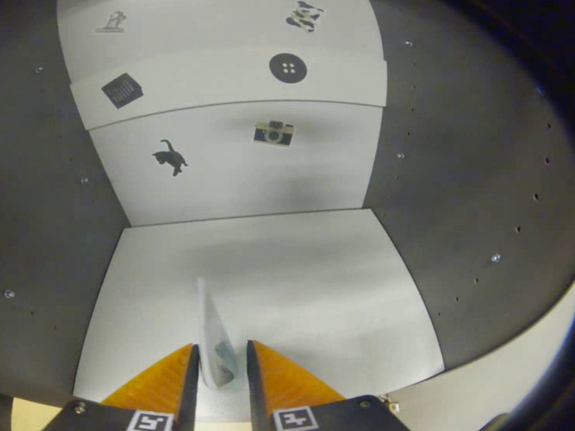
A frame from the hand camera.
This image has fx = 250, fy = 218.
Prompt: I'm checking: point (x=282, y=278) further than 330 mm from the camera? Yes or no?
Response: No

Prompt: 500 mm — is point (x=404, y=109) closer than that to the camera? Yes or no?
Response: Yes

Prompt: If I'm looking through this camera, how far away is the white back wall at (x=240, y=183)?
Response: 309 mm

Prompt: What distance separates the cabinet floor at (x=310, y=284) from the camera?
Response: 239 mm

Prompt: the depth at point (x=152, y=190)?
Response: 287 mm

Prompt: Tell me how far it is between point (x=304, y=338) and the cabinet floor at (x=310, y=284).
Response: 63 mm

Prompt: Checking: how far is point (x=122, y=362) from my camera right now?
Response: 146 mm

